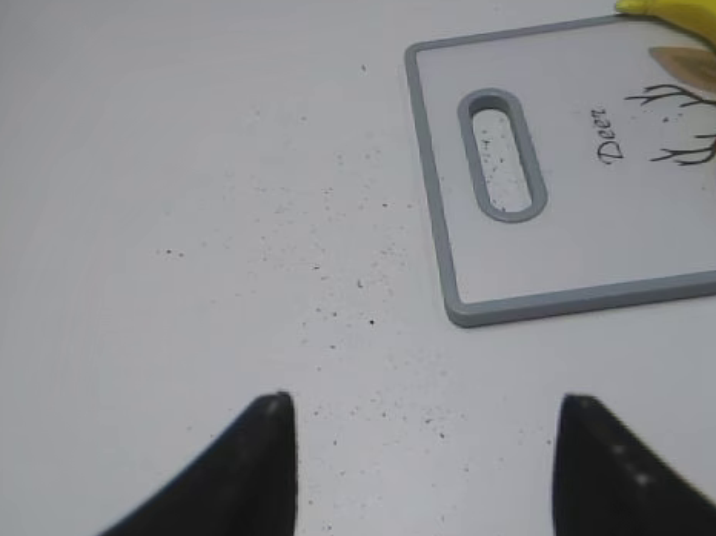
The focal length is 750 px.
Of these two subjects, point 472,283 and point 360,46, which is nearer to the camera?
point 472,283

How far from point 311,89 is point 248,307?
0.557 feet

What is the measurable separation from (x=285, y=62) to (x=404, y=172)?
0.450 ft

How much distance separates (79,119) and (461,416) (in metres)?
0.329

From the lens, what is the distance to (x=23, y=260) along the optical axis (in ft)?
1.465

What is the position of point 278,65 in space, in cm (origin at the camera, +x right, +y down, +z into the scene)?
(-5.4, -13.9, 51.8)

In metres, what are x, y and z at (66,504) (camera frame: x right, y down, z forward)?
(-0.131, 0.107, 0.356)

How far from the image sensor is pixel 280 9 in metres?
0.556

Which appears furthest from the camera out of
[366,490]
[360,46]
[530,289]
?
[360,46]

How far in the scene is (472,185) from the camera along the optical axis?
0.426m

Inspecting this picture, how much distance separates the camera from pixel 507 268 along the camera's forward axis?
15.28 inches

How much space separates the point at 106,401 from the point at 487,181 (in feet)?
0.761

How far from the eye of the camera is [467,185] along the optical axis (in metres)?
0.426

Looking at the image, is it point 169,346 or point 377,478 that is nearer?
point 377,478

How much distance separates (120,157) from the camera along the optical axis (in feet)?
1.596

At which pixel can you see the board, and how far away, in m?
[607,266], 0.379 m

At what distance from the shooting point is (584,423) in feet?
0.342

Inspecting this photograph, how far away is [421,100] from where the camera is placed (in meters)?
0.474
